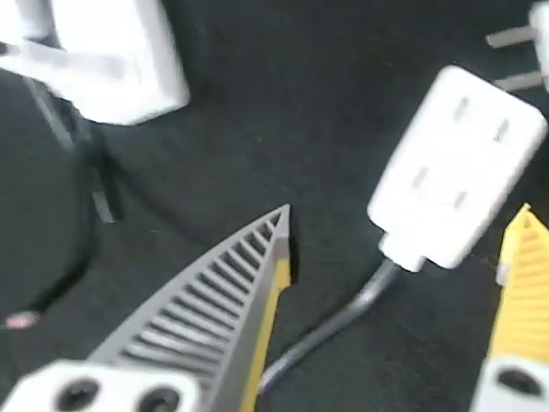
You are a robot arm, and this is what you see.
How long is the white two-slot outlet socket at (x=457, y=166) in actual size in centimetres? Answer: 5
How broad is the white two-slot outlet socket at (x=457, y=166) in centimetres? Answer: 3
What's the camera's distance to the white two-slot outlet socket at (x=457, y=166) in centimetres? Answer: 14
